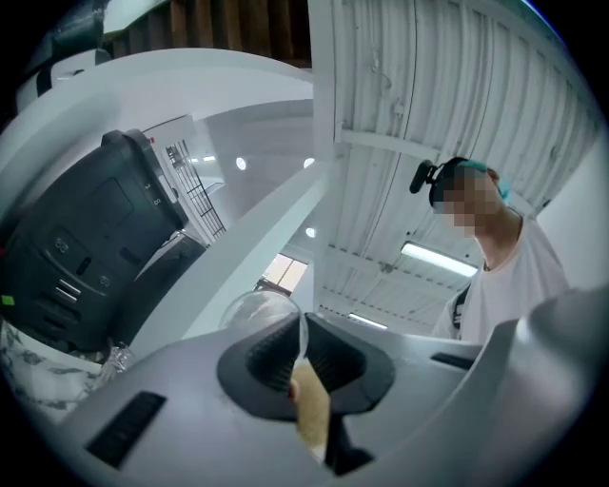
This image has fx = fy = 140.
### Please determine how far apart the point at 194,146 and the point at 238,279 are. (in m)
around 5.83 m

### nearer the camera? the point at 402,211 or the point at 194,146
the point at 402,211

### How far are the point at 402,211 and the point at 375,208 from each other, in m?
around 0.35 m

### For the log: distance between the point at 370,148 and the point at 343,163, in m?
around 0.34 m

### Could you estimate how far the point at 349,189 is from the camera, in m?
around 1.71 m

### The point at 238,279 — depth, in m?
around 0.59 m

